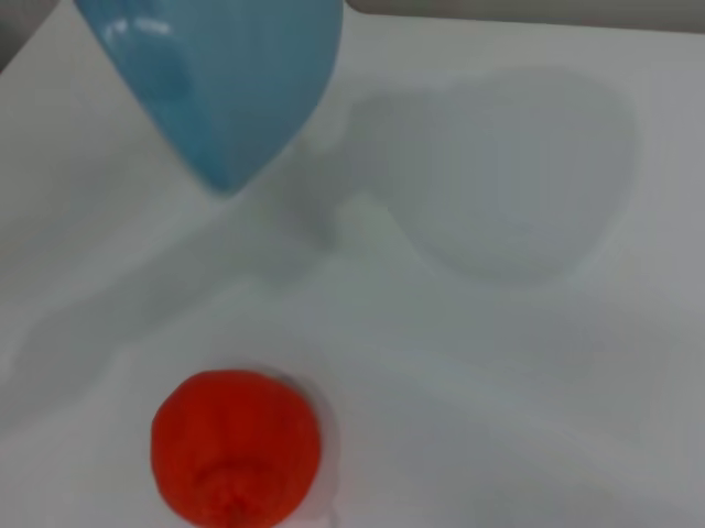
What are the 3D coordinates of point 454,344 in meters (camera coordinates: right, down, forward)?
(0.047, 0.040, 0.334)

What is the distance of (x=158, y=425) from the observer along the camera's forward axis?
0.323 m

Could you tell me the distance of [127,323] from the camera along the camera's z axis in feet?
1.447

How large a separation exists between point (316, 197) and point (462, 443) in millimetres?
189

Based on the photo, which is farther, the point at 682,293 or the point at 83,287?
the point at 83,287

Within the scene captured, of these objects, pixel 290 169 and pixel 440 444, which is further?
pixel 290 169

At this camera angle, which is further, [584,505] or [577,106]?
[577,106]

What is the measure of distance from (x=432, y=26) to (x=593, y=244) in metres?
0.215

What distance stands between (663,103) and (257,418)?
0.865ft

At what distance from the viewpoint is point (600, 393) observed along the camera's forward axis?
294mm

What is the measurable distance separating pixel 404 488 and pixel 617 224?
16.4 cm

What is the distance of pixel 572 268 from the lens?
328 millimetres

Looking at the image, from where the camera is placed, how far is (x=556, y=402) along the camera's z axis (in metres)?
0.299

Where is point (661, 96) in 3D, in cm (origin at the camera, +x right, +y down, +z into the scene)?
(16.0, -9.0, 35.8)

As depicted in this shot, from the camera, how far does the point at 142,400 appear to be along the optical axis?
0.401 m

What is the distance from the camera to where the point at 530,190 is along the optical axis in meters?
0.361

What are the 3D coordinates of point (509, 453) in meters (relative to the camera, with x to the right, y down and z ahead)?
(0.066, 0.083, 0.296)

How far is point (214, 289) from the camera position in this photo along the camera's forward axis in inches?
16.63

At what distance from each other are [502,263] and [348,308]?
8.8cm

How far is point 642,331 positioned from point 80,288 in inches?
14.62

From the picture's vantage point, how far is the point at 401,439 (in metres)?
0.320
